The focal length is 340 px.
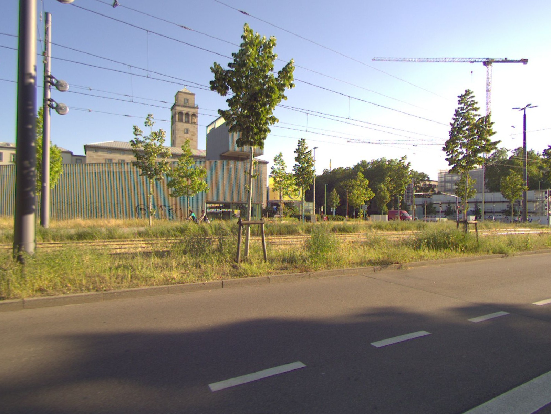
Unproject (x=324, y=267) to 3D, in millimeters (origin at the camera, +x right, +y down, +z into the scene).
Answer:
(1128, 1325, 7824)

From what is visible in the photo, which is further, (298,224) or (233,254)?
(298,224)

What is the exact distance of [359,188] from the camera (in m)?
47.2

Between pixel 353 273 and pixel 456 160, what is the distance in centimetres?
893

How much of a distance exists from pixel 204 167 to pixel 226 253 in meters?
26.6

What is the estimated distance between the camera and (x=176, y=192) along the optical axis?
32939 millimetres

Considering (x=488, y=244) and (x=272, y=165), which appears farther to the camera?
(x=272, y=165)

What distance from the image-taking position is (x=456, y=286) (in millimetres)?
6866

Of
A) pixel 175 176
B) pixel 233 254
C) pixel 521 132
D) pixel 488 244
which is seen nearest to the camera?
pixel 233 254

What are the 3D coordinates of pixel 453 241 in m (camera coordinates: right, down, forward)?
(6.47, 1.21, 12.57)

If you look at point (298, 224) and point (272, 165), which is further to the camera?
point (272, 165)

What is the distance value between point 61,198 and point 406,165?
3194 centimetres

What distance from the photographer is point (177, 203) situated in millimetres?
38006

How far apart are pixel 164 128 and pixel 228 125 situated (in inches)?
404

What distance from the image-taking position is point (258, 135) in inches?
319

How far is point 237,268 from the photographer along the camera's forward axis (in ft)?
23.4

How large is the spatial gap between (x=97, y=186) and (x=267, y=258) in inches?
1235

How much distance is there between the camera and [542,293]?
6.53m

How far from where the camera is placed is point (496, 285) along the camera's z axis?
700 centimetres

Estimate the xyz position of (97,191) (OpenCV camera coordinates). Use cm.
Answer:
(-1824, -152, 3410)

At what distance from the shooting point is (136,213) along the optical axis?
118 feet

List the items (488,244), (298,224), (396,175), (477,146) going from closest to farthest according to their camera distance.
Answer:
1. (488,244)
2. (477,146)
3. (298,224)
4. (396,175)

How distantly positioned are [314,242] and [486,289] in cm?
404
